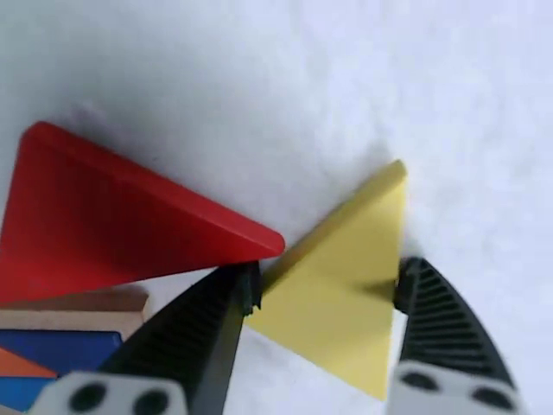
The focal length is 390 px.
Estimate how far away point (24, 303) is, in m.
0.121
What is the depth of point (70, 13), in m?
0.081
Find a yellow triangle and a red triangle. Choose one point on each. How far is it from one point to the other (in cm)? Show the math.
Yellow triangle: pixel (327, 307), depth ≈ 11.9 cm
Red triangle: pixel (92, 220), depth ≈ 10.0 cm
Offset across the image ≈ 6.7 cm
Depth offset = 11.9 − 10.0 = 1.9 cm
Total distance = √(offset across the image² + depth offset²) = √(6.7² + 1.9²) = 7.0 cm
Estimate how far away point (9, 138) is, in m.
0.099
